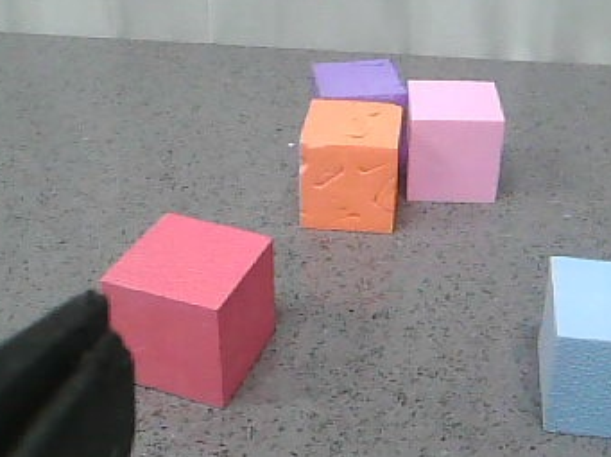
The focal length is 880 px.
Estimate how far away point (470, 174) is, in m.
0.576
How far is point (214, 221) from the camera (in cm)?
55.9
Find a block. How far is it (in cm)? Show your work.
Position in the image: (190, 291)
Endpoints: (164, 390), (210, 222)
Span in the image = sqrt((210 - 164)^2 + (390 - 222)^2) = 174 px
Real span: about 8.3 cm
Distance from the camera = focal length * real span / span in the image = 880 * 8.3 / 174 = 42.0 cm
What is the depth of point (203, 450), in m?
0.399
